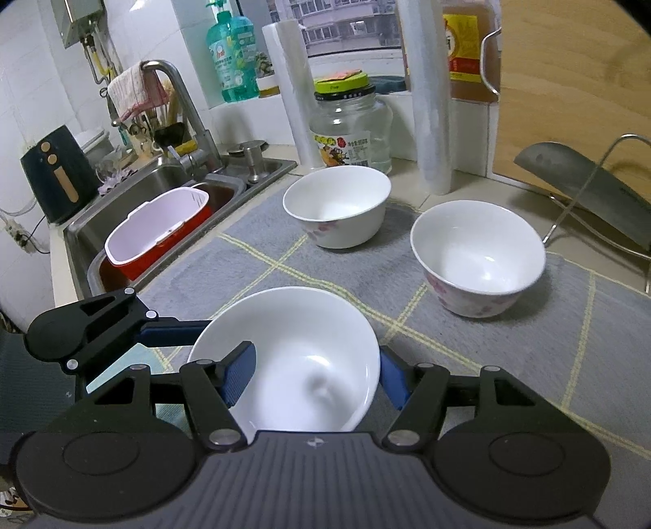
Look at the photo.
> What's the distance from my viewpoint to pixel (x=280, y=103) (millimeters)?
The camera is 527 mm from pixel (x=280, y=103).
> distance camera pixel (x=335, y=421)
I need it in millimeters.
Its depth is about 154 mm.
> From pixel (x=335, y=421), how far is pixel (x=472, y=306) (millimeters)?
My estimate is 124 mm.
> what depth is pixel (x=192, y=340) at
I need it in millimeters.
Roughly 169 mm from the viewpoint.
> Give me the depth of pixel (x=529, y=250). I need it in millimeters.
It's roughly 198 mm from the lens.
> distance from camera to pixel (x=472, y=306) (millimeters)?
It's 195 mm away.
